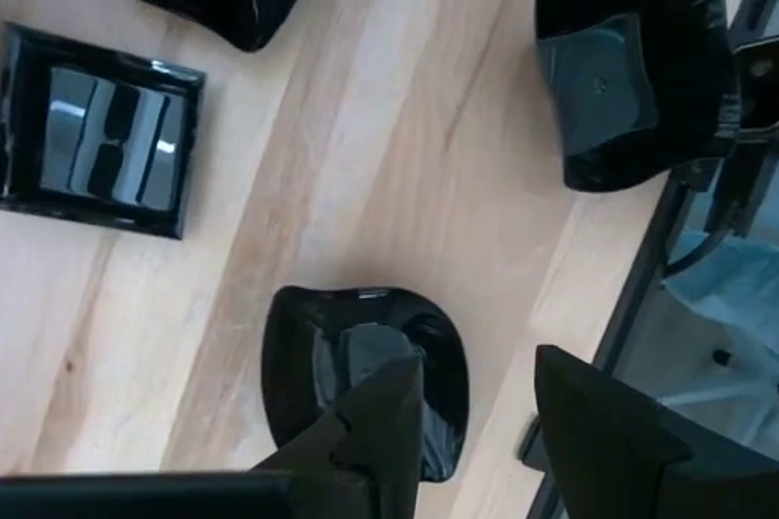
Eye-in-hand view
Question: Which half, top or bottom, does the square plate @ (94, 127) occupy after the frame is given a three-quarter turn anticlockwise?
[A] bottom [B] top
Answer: B

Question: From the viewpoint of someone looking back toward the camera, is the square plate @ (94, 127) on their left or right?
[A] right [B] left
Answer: A

